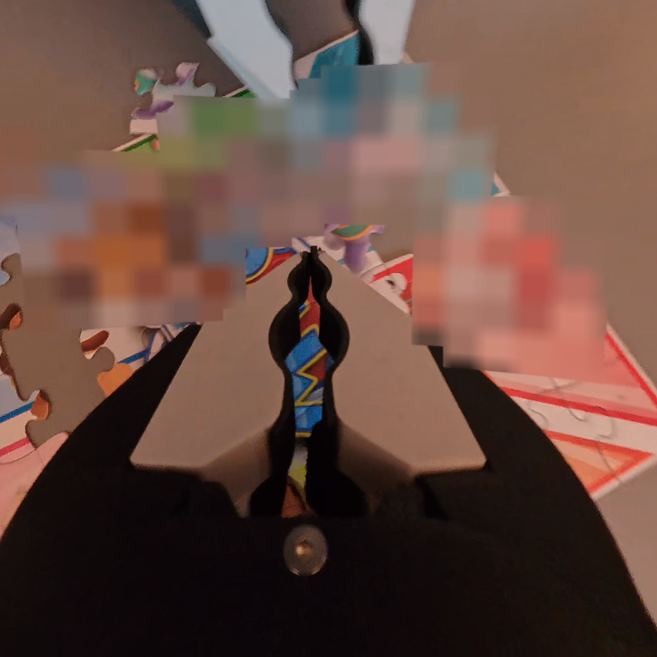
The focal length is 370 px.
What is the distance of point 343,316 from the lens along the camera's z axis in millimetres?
99

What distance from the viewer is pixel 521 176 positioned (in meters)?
0.171

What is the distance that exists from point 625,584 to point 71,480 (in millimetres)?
82

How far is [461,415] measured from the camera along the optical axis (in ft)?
0.250

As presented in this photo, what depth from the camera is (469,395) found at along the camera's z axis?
0.080 metres

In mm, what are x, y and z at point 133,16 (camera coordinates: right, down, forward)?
(-107, -172, 183)

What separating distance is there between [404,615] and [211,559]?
2.4 centimetres

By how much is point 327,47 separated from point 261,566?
0.219 m

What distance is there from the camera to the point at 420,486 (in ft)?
0.215

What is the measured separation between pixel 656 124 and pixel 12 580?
263mm

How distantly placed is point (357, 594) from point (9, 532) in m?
0.050

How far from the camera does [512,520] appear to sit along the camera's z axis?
0.062 meters

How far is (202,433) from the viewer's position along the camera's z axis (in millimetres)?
70

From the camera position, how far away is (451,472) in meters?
0.067

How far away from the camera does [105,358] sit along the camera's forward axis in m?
0.160

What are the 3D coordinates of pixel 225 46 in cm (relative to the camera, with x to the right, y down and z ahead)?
(-3.4, -9.3, 11.2)

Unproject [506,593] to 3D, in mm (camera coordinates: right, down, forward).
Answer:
(21, 32, 51)
